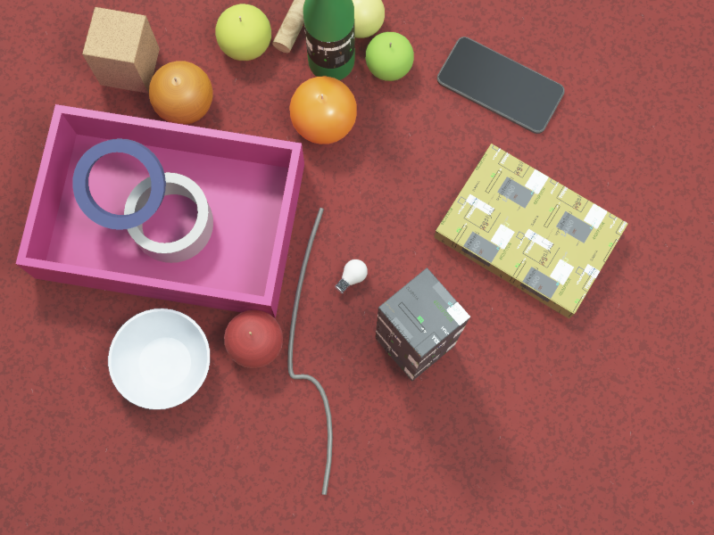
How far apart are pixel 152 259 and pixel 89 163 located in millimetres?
148

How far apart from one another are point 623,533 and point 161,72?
776 millimetres

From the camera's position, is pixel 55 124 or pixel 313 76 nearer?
pixel 55 124

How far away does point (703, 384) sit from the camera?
50.27 inches

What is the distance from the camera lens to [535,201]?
1297 mm

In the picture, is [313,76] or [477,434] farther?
[313,76]

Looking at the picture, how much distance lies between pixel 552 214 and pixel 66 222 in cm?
59.8

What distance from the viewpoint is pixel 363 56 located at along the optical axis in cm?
137.6

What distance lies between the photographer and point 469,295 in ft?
4.273

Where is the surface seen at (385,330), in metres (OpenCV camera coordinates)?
(0.031, 0.069, 1.177)

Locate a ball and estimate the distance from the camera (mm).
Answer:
(368,17), 1330 mm

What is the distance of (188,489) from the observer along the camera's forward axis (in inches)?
49.13

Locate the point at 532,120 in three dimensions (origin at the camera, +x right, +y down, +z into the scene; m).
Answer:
(0.221, -0.185, 1.347)

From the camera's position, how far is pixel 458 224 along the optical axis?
129.0 cm

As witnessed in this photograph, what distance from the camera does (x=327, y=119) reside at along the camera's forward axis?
1.282 metres

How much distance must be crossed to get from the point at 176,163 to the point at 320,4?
0.935 feet

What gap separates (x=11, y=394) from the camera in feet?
4.179
